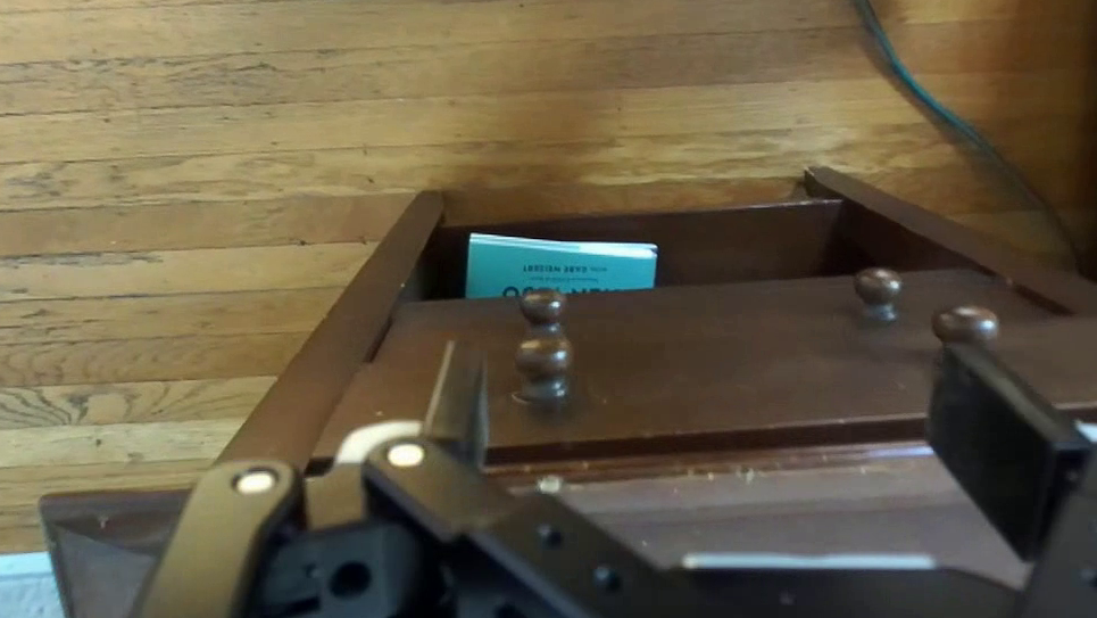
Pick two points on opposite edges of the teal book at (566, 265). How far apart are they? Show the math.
Actual size ≈ 16.2 cm
Edge pixels: (467, 265), (655, 265)
Size in the image = 655 − 467 = 188 px
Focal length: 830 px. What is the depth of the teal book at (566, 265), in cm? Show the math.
Distance = focal length × actual size / size in the image = 830 × 16.2 / 188 = 71.5 cm
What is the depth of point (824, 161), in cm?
93.8
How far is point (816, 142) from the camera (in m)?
0.93
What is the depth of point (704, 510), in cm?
26.5
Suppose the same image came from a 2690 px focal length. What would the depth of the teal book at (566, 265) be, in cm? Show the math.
Distance = focal length × actual size / size in the image = 2690 × 16.2 / 188 = 231.8 cm
